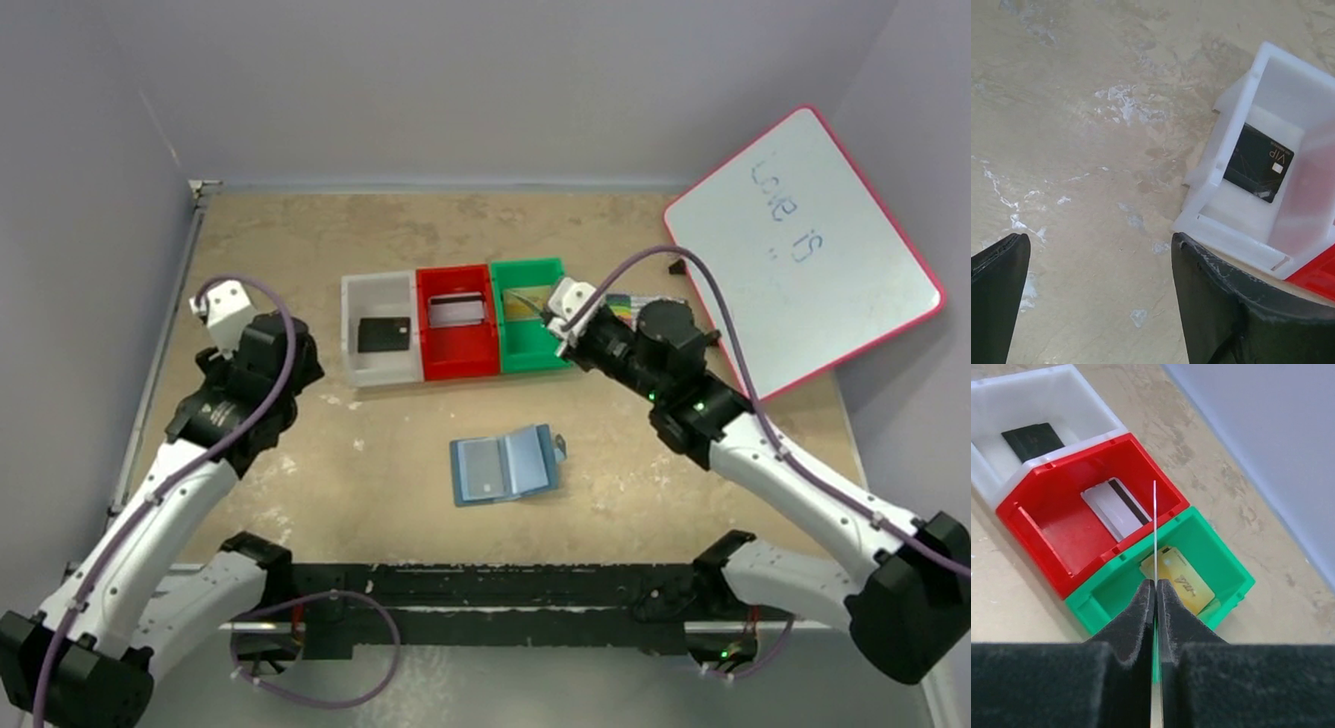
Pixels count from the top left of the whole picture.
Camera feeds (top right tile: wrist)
please estimate depth for the white bin seen at (1312, 102)
Use cm.
31.7 centimeters
Range to the black card seen at (1258, 161)? Use cm.
34.5 centimeters
Compared with the jaws, is the white bin seen at (1312, 102) on the left or the right?
Right
How far sideways must you move the gripper to be aligned with the black card seen at (1258, 161)? Use cm.
Right by 15.9 centimeters
